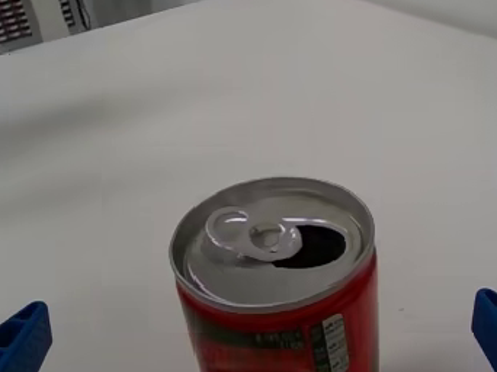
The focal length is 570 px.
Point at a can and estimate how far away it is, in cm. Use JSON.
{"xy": [285, 365], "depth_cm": 13.4}
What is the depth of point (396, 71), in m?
0.487
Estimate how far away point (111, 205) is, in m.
0.366
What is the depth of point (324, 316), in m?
0.128
